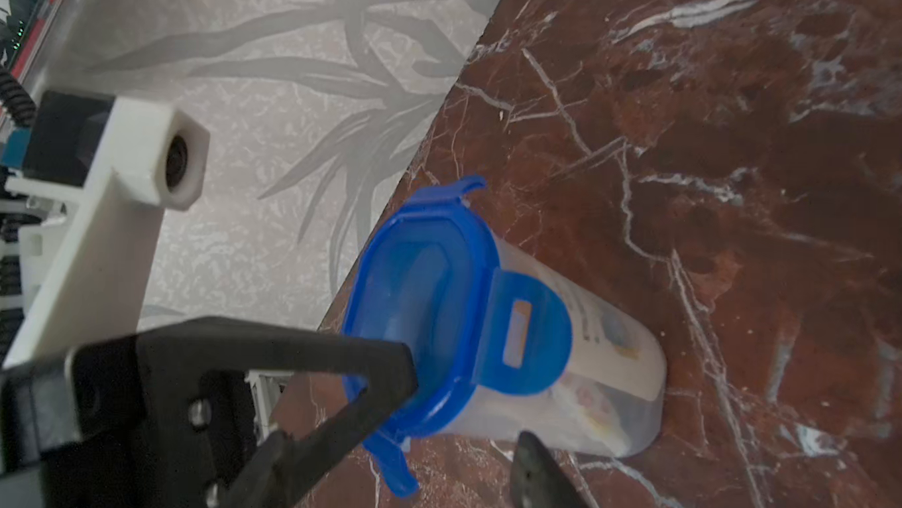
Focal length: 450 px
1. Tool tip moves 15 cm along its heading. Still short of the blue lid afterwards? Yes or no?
No.
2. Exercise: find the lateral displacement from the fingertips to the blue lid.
1.3 cm right.
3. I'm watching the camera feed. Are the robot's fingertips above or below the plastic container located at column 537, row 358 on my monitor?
Below.
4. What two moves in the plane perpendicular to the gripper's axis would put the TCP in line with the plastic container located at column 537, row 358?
4.9 cm right, 3.1 cm down.
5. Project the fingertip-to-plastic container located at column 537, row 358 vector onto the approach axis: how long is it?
5.4 cm.
